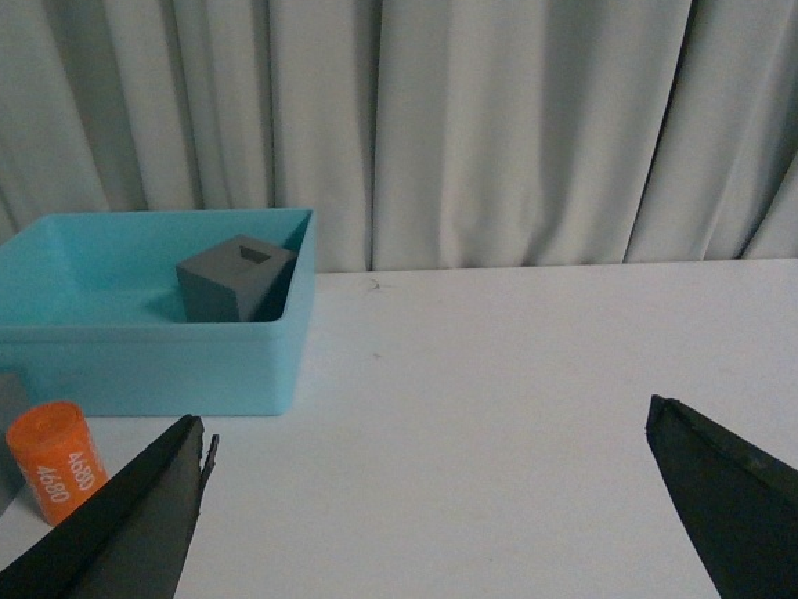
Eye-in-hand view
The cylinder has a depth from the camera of 355 mm.
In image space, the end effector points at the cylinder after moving down.
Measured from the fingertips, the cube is 442 mm away.
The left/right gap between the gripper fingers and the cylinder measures 206 mm to the left.
